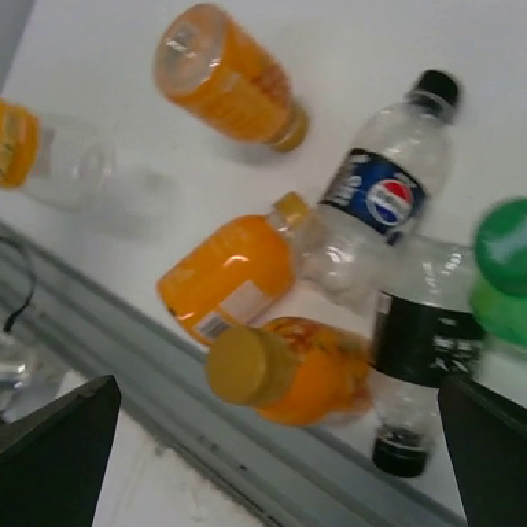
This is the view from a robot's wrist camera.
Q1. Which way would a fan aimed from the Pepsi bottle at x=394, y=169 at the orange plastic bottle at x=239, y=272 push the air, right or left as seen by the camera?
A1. left

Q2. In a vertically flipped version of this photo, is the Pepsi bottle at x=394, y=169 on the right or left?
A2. right

